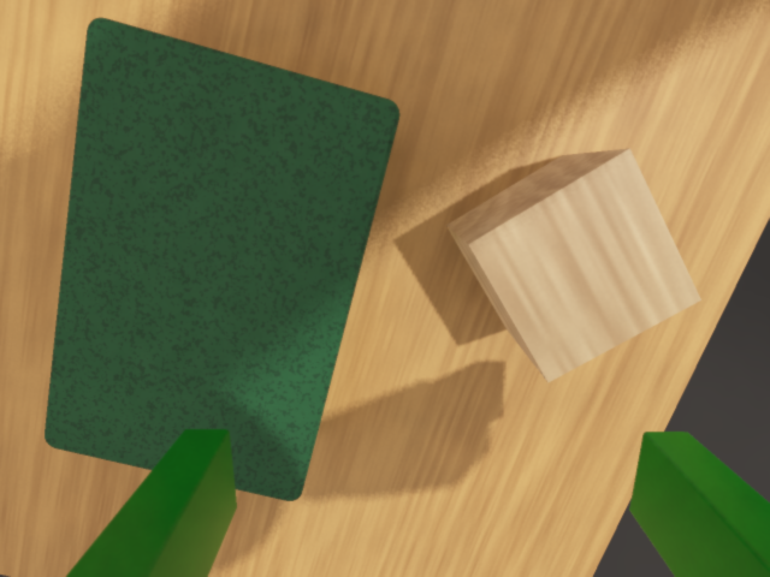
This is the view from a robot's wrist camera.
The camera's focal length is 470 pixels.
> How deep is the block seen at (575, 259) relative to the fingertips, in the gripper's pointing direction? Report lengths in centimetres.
2 cm
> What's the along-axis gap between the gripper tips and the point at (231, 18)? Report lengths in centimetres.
6 cm
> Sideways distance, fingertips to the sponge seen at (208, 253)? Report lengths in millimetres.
left by 51 mm
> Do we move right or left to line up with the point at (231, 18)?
left
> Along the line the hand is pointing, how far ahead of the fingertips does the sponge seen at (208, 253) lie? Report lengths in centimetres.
3 cm
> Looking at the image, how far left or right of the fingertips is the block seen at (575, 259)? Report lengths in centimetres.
right by 3 cm
